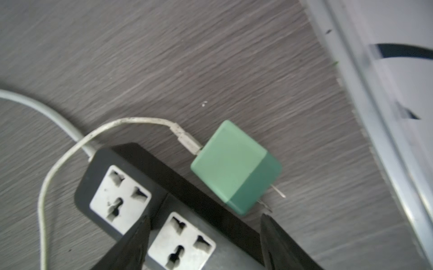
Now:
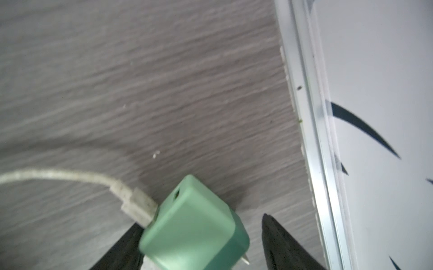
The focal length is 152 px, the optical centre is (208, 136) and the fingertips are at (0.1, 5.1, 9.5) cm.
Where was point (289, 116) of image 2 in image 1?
[318, 52]
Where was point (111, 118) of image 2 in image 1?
[172, 81]
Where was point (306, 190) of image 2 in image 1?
[352, 122]
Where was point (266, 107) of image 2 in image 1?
[293, 49]
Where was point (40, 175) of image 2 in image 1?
[130, 120]
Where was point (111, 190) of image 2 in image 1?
[171, 129]
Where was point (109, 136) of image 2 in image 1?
[171, 95]
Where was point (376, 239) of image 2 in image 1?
out of view
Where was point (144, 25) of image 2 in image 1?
[189, 12]
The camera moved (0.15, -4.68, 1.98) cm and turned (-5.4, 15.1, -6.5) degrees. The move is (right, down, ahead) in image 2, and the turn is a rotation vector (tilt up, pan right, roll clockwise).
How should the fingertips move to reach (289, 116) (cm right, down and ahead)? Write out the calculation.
In image 1: (318, 52)
Lens distortion: small
Corrected for the turn = (318, 52) rotated by (5.4, -15.1, 6.5) degrees = (278, 56)
Shift in y = 56 - 116 = -60 px
Pixels from centre = 56 - 136 = -80 px
Depth = (focal length * move down - pixels from centre * move ahead) / shift = (152 * (-4.68) - (-80) * 1.98) / (-60) = (-711.36 - (-158.4)) / (-60) = -552.96 / (-60) = 9.2 cm
Right of the camera = (x - centre x) * depth / focal length = (289 - 208) * 9.2 / 152 = 4.9 cm
Down from the camera = (y - centre y) * depth / focal length = (116 - 136) * 9.2 / 152 = -1.2 cm
From the fingertips = (right, down, depth) - fingertips = (4.9, -1.2, 9.2) - (0.1, 5.1, 9.5) = (4.8, -6.3, -0.3) cm
Between the fingers? no
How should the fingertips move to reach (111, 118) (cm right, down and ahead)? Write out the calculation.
In image 1: (172, 81)
Lens distortion: small
Corrected for the turn = (172, 81) rotated by (5.4, -15.1, 6.5) degrees = (132, 51)
Shift in y = 51 - 118 = -67 px
Pixels from centre = 51 - 136 = -85 px
Depth = (focal length * move down - pixels from centre * move ahead) / shift = (152 * (-4.68) - (-85) * 1.98) / (-67) = (-711.36 - (-168.3)) / (-67) = -543.06 / (-67) = 8.1 cm
Right of the camera = (x - centre x) * depth / focal length = (111 - 208) * 8.1 / 152 = -5.2 cm
Down from the camera = (y - centre y) * depth / focal length = (118 - 136) * 8.1 / 152 = -1.0 cm
From the fingertips = (right, down, depth) - fingertips = (-5.2, -1.0, 8.1) - (0.1, 5.1, 9.5) = (-5.3, -6.1, -1.4) cm
Between the fingers? no
